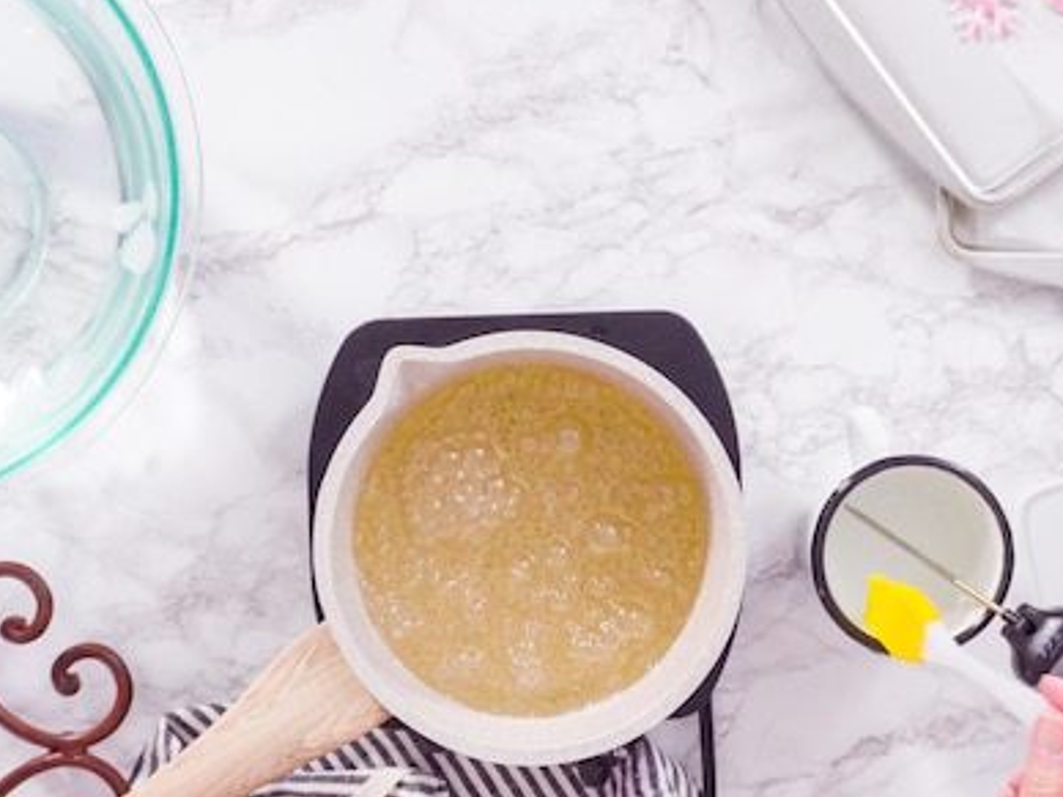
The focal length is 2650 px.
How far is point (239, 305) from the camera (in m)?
1.110
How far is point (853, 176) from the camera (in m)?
1.122
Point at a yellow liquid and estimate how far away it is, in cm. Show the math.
Position in the image: (530, 540)
Edges: (363, 590), (699, 486)
Size in pixels = sqrt((699 - 363)^2 + (590 - 486)^2) = 352 px
True size: about 14.0 cm
Distance = focal length * true size / size in pixels = 2650 * 14.0 / 352 = 105.4 cm
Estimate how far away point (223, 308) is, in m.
1.110
